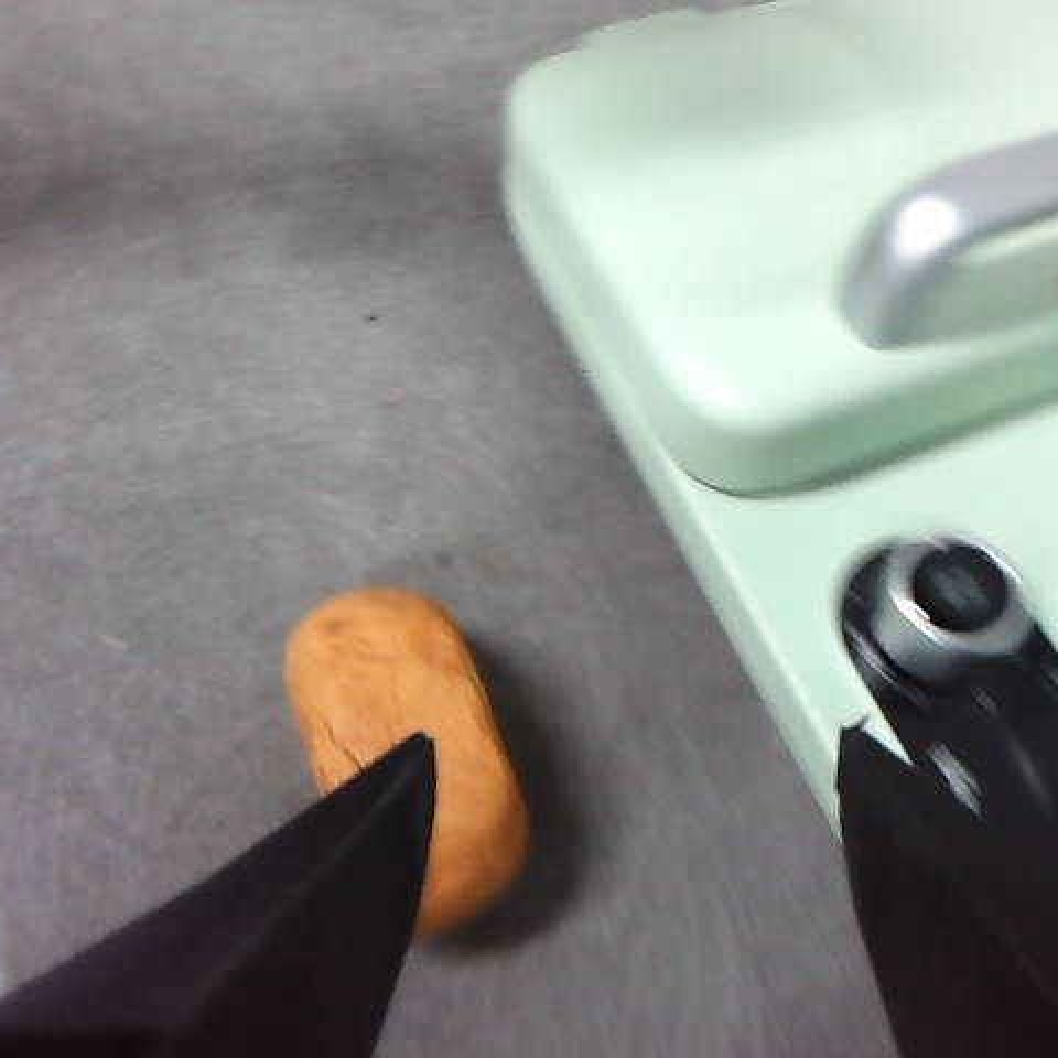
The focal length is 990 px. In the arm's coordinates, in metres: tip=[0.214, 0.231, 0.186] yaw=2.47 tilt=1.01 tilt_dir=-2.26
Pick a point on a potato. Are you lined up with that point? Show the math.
Potato: pixel (393, 666)
Where the gripper would land if it went straight down: (609, 1021)
Error right in the picture ~ -0.058 m
Error up in the picture ~ 0.074 m
Picture right, in the arm's axes = (cos(yaw), sin(yaw)) = (cos(2.47), sin(2.47)) = (-0.783, 0.622)
Picture up, in the arm's axes = (-sin(yaw), cos(yaw)) = (-0.622, -0.783)
Move = error right * picture right + error up * picture up = -0.058 * (-0.783, 0.622) + 0.074 * (-0.622, -0.783) = (-0.001, -0.094) m
Goal = tip + move = (0.214, 0.231) + (-0.001, -0.094) = (0.213, 0.137) m
Length of the move = sqrt((-0.001)**2 + (-0.094)**2) = 0.094 m
Lined up (within 0.02 m)? 0.094 >= 0.02, so no
